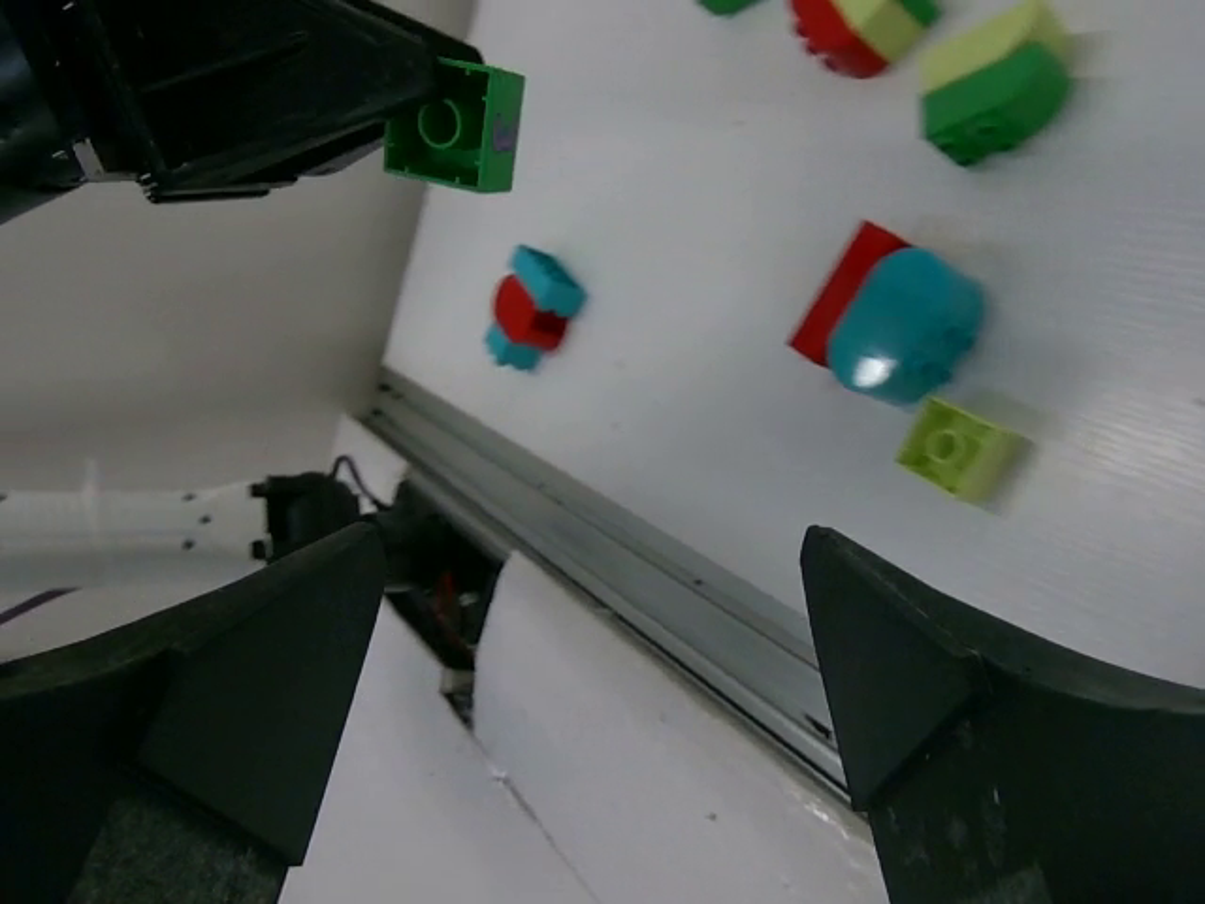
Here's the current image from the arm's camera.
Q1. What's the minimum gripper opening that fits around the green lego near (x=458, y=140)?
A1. 3.2cm

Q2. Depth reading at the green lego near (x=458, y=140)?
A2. 19.5cm

